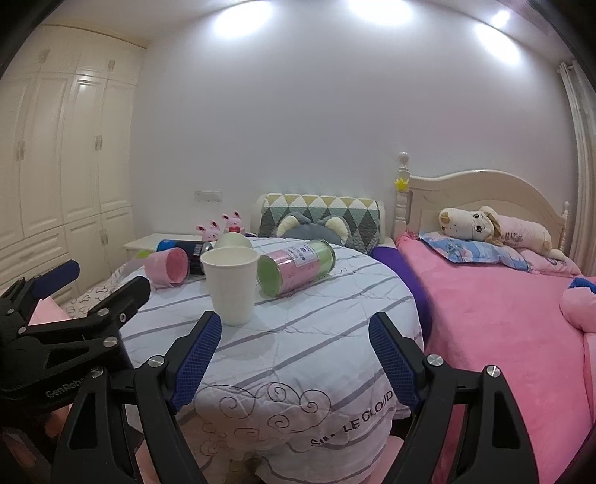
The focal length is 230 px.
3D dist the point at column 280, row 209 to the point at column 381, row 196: 2.0 feet.
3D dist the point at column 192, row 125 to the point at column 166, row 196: 2.0 feet.
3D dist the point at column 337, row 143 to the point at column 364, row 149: 0.5 feet.
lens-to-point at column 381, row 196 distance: 4.2 feet.
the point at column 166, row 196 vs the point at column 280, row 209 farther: The point at column 166, row 196.
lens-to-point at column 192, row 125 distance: 4.5 feet.
